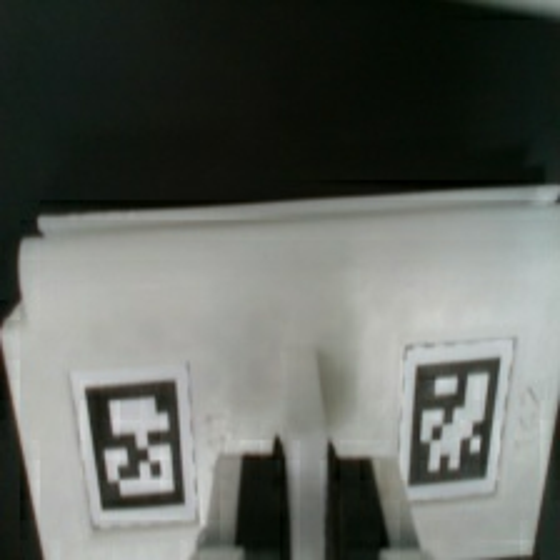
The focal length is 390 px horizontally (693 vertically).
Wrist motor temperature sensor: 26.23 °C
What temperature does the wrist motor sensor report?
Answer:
The wrist motor sensor reports a temperature of 26.23 °C.
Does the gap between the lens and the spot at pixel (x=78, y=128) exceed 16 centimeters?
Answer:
No
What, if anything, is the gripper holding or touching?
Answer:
Apparently a thin, pale, upright piece
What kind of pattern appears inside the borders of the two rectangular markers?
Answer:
Each marker bears a blocky, pixel-like pattern in black and white.
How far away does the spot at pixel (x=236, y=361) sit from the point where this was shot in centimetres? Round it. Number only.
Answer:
11
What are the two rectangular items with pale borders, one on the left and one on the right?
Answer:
They appear to be printed fiducial markers, similar to ArUco tags.
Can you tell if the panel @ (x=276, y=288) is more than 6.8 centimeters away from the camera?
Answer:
Yes
